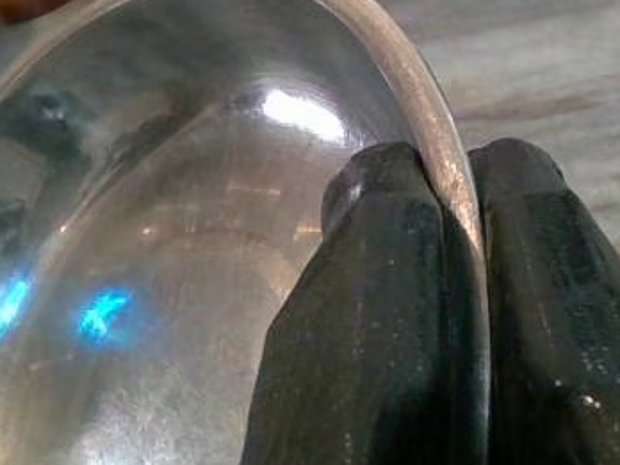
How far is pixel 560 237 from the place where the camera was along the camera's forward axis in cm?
6.9

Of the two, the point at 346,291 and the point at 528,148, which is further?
the point at 528,148

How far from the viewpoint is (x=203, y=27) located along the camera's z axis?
14.8 centimetres

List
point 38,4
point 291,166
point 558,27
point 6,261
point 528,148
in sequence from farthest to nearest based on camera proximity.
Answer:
point 38,4 > point 558,27 > point 6,261 > point 291,166 > point 528,148

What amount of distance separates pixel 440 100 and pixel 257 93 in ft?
0.245

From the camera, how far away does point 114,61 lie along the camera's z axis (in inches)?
6.41

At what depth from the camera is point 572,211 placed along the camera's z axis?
2.86 inches

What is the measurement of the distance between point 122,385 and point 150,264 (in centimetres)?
2.6

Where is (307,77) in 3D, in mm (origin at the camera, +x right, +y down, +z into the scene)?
(0, -31, 145)

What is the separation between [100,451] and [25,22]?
0.360m

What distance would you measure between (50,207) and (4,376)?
0.039 m

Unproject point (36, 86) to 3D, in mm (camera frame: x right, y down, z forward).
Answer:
(-60, -33, 168)

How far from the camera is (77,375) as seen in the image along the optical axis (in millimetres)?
171

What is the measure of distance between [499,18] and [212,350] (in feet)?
0.510

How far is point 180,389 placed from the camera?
0.486 ft

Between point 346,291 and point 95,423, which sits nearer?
point 346,291

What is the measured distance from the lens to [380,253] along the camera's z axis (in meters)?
0.067

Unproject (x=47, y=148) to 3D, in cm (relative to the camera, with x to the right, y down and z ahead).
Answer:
(-6.1, -2.0, 17.7)

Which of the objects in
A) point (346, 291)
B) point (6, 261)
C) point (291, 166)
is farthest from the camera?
point (6, 261)

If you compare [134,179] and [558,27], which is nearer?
[134,179]

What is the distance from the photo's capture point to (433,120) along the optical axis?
86 millimetres

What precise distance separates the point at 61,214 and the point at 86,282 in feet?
0.058

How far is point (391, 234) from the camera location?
6.9 cm
